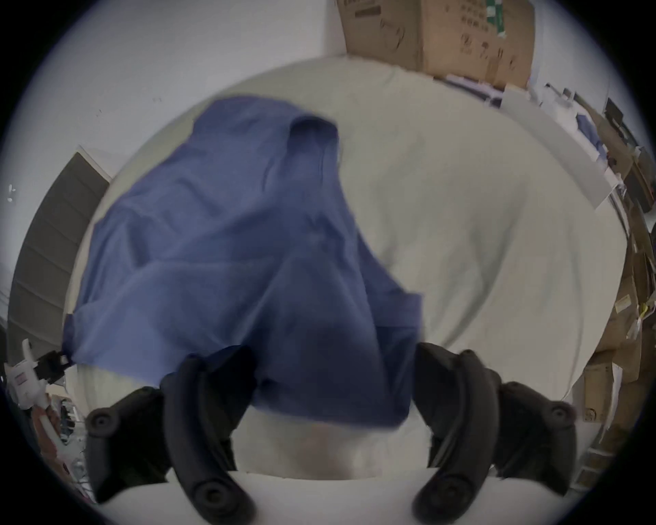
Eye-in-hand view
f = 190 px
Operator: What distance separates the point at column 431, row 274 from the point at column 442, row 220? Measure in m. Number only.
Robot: 0.042
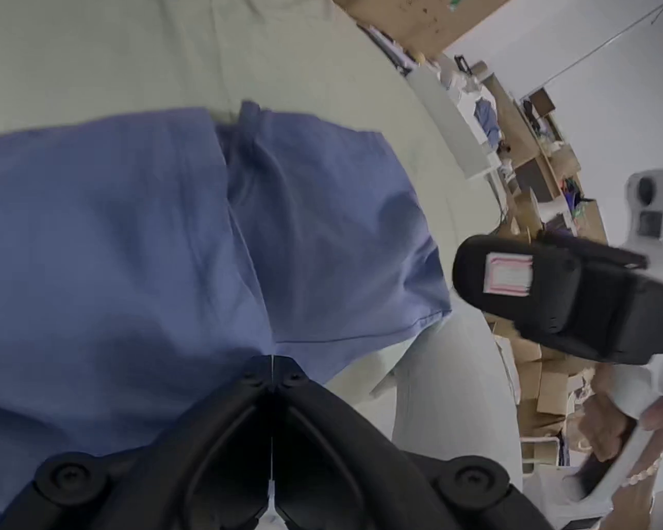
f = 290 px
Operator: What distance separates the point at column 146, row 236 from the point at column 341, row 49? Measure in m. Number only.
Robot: 0.423
